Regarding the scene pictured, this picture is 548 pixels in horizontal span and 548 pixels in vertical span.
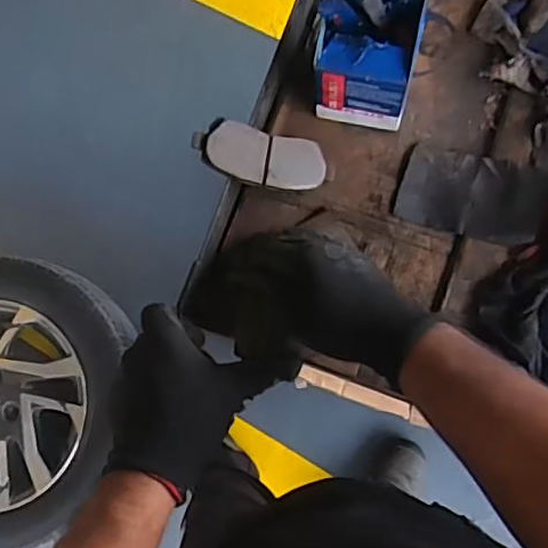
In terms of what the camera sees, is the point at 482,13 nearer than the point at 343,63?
No

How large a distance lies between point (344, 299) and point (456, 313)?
133mm

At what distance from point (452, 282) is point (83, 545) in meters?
0.352

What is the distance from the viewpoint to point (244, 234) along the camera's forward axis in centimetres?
58.2

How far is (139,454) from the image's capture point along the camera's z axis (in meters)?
0.410

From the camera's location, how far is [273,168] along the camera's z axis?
0.561 metres

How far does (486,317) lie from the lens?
531mm

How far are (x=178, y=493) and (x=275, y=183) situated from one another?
271mm

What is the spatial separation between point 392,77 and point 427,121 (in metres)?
0.091

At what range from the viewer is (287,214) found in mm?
584

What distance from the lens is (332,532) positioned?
0.465m

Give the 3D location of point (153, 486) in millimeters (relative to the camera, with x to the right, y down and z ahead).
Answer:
(-76, 135, 404)

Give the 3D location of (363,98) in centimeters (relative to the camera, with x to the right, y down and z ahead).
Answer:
(7.1, -14.0, 53.8)

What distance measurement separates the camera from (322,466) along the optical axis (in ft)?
4.344

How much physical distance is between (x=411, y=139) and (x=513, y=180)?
0.093 meters

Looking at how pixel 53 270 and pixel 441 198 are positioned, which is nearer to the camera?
pixel 441 198

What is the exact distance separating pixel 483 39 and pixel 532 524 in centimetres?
43.3

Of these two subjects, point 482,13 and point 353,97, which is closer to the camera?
point 353,97

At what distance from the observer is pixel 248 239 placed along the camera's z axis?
1.902 ft

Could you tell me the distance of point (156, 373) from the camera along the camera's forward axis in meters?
0.459

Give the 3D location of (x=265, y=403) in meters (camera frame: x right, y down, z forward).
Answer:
(-0.018, 0.275, 1.375)

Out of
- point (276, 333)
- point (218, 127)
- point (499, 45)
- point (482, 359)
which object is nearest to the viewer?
point (482, 359)

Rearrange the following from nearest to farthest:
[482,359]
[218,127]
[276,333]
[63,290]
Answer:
1. [482,359]
2. [276,333]
3. [218,127]
4. [63,290]
